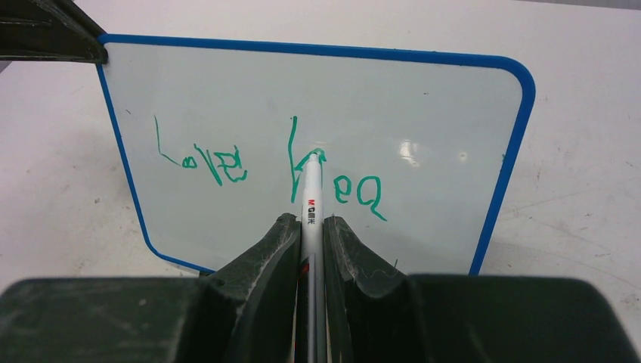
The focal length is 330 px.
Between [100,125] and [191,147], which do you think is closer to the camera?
[191,147]

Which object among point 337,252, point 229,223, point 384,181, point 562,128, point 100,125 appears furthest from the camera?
point 100,125

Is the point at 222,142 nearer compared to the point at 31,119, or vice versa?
the point at 222,142

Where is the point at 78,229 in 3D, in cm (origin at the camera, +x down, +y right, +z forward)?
(5.9, -29.1, 39.3)

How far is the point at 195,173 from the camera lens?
0.267 meters

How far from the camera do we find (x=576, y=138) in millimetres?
348

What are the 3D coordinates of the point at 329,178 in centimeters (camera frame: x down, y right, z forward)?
(-0.2, 0.8, 22.7)

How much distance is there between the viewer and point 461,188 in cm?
19.9

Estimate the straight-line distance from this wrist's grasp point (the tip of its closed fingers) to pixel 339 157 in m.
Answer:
0.078

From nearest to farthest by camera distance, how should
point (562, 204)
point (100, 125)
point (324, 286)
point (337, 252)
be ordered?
1. point (337, 252)
2. point (324, 286)
3. point (562, 204)
4. point (100, 125)

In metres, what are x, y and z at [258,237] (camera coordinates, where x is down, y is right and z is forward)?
(0.047, -0.050, 0.275)

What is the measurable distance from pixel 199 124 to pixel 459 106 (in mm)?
177

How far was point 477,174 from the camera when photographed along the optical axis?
19.2 cm

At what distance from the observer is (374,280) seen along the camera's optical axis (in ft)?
0.242

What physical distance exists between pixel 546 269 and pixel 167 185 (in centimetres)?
34.5

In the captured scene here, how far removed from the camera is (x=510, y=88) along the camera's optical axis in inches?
6.54

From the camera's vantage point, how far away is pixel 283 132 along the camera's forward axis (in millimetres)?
223

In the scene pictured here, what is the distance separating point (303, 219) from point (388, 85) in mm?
95

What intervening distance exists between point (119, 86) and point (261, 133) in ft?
0.407

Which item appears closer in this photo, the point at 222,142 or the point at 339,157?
the point at 339,157

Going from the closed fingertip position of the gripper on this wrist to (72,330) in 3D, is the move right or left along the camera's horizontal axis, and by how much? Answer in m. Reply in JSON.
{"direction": "left", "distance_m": 0.019}

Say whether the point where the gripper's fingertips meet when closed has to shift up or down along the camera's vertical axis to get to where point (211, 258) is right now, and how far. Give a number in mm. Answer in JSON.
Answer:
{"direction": "down", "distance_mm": 55}

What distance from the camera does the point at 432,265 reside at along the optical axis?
0.759 ft

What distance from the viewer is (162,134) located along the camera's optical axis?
0.856 feet

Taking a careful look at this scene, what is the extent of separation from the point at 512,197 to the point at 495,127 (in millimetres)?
187

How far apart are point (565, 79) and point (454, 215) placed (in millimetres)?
310

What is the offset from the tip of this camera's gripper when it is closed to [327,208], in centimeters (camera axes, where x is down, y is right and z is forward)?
(0.2, 1.0, 8.9)
